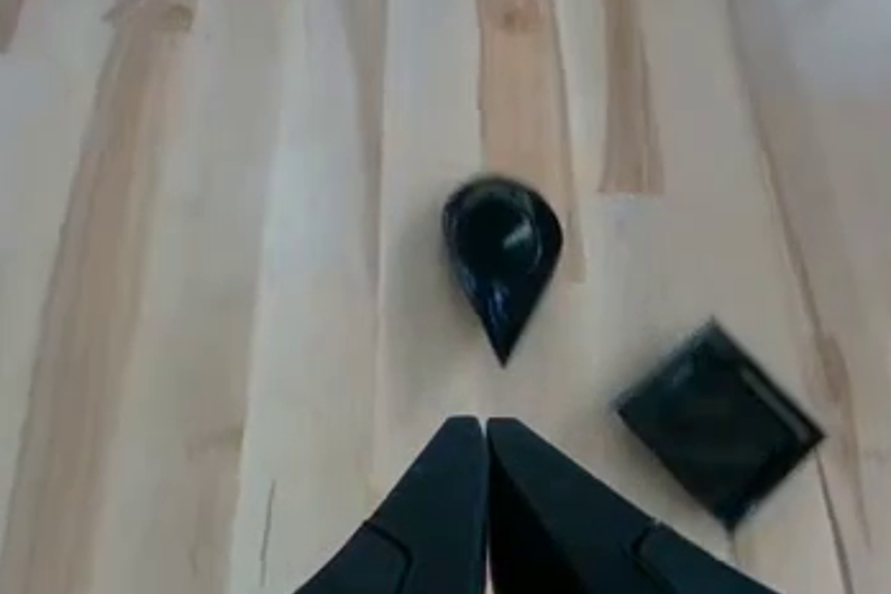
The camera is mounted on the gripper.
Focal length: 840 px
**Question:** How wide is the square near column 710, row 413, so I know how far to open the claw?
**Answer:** 60 millimeters

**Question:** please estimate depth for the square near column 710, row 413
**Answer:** 317 millimeters

